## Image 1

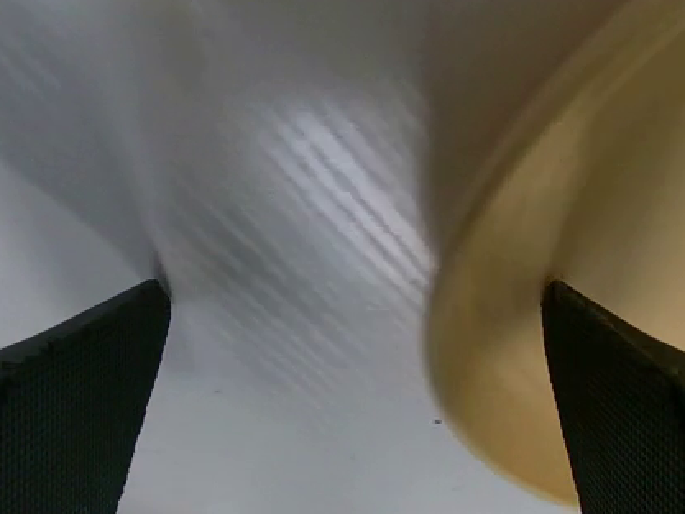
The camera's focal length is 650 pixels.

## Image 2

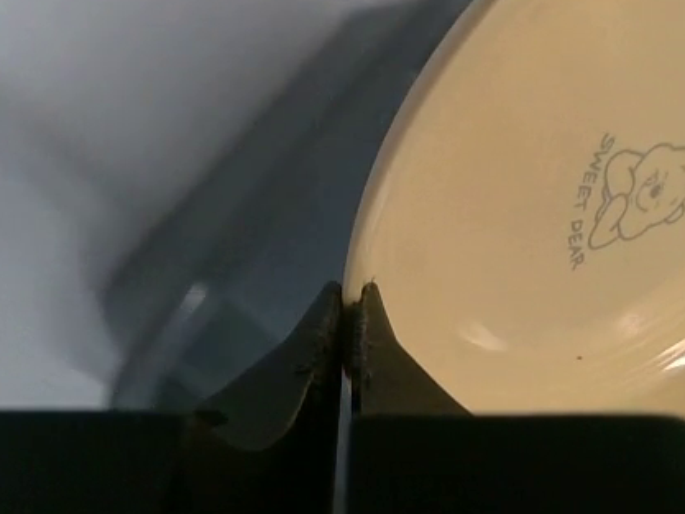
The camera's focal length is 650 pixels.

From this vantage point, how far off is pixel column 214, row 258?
352mm
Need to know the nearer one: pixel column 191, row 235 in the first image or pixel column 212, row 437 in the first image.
Pixel column 191, row 235 in the first image
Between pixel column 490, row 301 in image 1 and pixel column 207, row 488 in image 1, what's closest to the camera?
Pixel column 490, row 301 in image 1
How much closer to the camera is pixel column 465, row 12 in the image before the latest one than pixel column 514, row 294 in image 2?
85mm
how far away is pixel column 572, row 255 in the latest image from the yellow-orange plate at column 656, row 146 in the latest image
37mm
